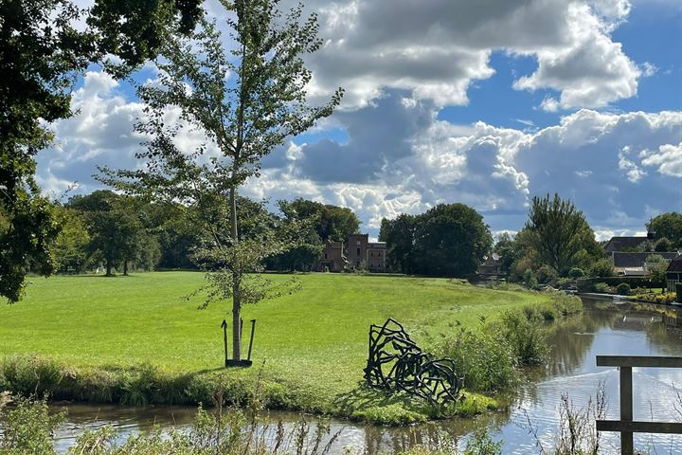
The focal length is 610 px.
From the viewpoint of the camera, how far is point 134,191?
18.2 metres

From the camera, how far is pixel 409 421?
1487 centimetres

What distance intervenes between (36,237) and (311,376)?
9074 millimetres

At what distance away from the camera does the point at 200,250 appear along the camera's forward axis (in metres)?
17.8

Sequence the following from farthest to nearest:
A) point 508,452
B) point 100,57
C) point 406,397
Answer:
point 406,397
point 508,452
point 100,57

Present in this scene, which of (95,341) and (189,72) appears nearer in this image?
(189,72)

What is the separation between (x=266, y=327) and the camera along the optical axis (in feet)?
111

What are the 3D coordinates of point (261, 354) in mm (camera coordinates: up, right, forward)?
(-4824, -3017, 23156)

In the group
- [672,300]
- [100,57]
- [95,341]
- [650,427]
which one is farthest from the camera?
[672,300]

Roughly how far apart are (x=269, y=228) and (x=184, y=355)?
20.5 ft

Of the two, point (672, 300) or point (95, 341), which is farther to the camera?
point (672, 300)

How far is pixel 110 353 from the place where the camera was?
2244cm

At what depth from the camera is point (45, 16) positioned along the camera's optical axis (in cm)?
1032

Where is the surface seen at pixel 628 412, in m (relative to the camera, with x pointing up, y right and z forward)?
(-2.40, 3.73, 7.88)

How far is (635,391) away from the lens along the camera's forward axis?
20.0 meters

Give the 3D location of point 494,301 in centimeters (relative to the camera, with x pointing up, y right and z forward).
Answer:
(-680, 1408, 5553)

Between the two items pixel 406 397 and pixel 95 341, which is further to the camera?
pixel 95 341

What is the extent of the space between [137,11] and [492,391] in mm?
15025

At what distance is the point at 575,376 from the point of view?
22578mm

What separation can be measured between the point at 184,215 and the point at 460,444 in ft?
34.7

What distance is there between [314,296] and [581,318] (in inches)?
957

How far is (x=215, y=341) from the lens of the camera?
1071 inches

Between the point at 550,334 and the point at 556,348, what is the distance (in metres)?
6.07
